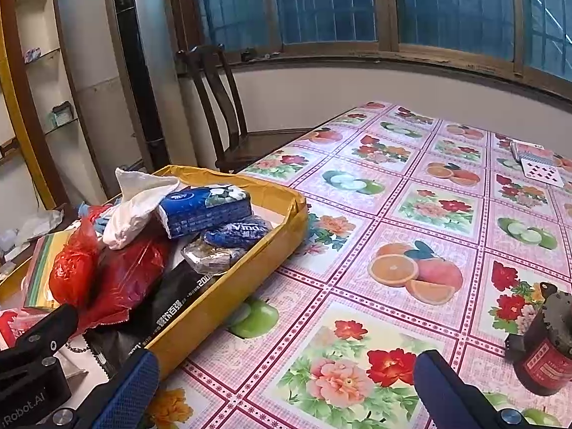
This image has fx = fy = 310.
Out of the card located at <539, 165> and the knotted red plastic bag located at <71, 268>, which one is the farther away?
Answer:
card
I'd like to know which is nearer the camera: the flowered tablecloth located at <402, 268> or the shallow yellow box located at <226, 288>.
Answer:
shallow yellow box
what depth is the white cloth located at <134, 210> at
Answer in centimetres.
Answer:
22.7
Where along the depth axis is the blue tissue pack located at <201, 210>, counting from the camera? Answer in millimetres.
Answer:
227
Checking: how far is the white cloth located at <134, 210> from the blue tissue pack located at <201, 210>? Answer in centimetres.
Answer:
5.9
